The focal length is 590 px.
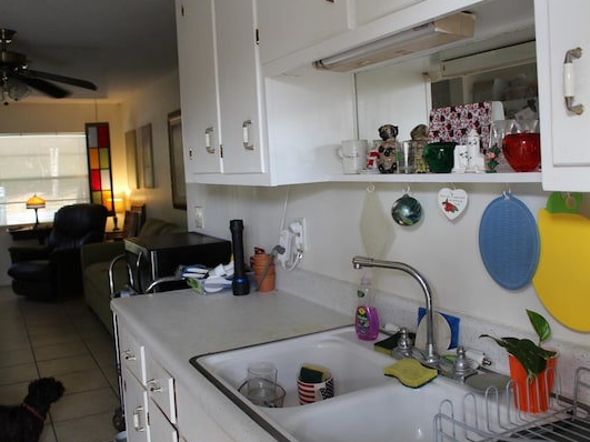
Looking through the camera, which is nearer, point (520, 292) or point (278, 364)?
point (520, 292)

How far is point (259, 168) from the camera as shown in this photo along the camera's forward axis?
1.98 meters

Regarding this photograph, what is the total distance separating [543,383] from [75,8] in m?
3.34

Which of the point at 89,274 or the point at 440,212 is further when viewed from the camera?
the point at 89,274

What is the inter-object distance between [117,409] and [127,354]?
1.26 m

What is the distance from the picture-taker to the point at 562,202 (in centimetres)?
126

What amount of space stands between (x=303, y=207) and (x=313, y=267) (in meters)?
0.24

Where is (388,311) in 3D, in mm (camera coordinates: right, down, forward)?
(291, 282, 1840)

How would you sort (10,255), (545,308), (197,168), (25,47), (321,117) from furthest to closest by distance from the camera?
1. (10,255)
2. (25,47)
3. (197,168)
4. (321,117)
5. (545,308)

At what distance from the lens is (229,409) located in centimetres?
131

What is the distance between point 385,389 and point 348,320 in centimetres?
60

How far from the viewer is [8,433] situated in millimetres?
2819

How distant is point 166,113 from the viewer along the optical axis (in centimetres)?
608

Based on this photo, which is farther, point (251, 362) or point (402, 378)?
point (251, 362)

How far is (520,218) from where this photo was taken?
137cm

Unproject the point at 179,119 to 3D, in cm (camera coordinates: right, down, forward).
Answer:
(-107, -94, 549)

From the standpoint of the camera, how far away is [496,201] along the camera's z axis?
1436 mm

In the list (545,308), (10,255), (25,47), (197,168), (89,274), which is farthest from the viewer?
(10,255)

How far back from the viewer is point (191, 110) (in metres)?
2.64

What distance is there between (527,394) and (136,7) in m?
3.17

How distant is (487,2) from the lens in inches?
43.7

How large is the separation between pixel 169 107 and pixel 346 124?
14.1 feet

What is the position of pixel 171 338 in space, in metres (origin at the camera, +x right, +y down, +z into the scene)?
(-0.39, 0.37, 1.89)
